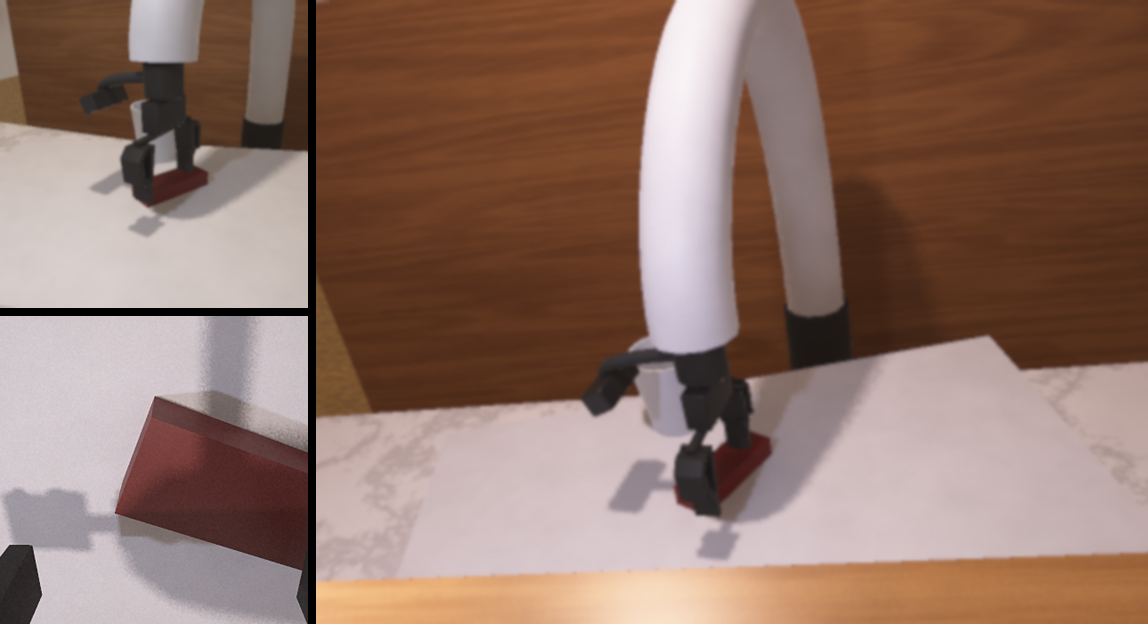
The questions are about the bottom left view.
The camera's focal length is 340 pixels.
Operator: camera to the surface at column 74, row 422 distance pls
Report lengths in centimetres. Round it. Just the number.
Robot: 13
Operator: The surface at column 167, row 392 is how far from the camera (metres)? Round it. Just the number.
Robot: 0.12
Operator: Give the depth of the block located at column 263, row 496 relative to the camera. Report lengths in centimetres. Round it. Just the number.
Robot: 12
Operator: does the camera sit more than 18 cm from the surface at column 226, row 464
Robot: no
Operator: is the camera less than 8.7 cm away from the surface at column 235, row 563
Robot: no
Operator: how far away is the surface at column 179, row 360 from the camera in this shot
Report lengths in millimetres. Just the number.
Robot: 117
